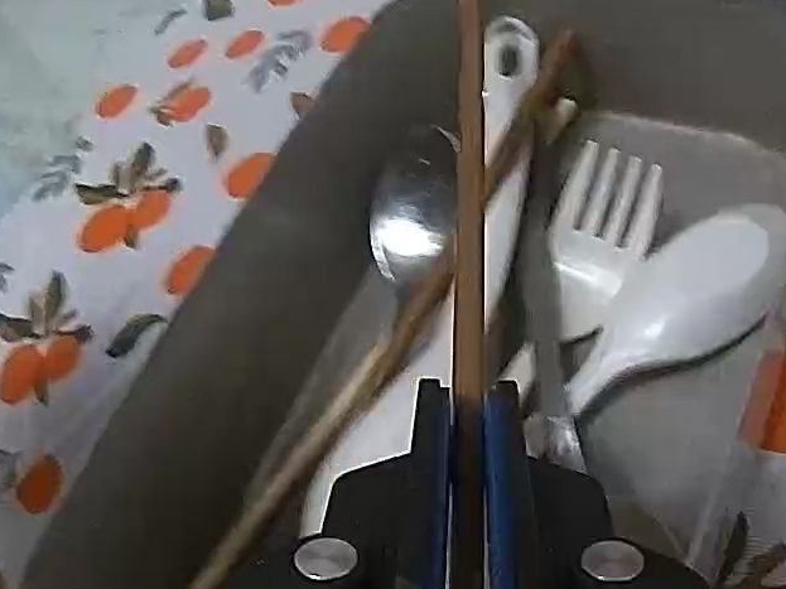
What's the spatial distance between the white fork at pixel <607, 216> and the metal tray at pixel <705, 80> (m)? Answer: 0.048
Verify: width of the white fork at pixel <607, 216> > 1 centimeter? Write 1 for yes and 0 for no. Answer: 1
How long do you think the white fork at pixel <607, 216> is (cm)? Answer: 4.8
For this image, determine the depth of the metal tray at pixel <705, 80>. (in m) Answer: 0.200
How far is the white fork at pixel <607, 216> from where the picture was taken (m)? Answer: 0.191
